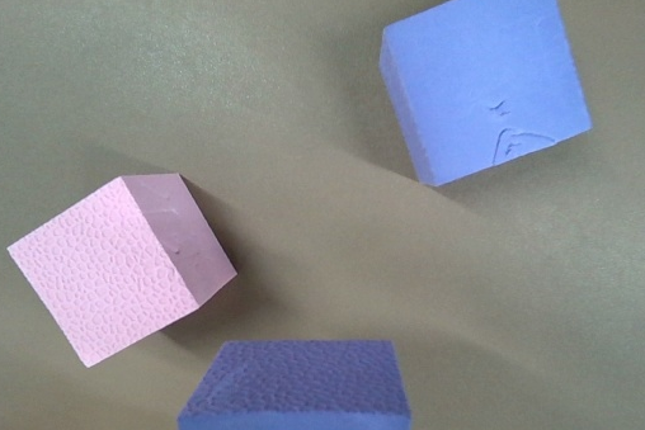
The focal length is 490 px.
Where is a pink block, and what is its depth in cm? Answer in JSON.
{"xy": [113, 269], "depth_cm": 20.0}
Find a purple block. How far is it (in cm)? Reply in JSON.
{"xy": [295, 428], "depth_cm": 12.3}
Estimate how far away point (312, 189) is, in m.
0.25
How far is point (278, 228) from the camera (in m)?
0.26
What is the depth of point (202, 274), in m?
0.22
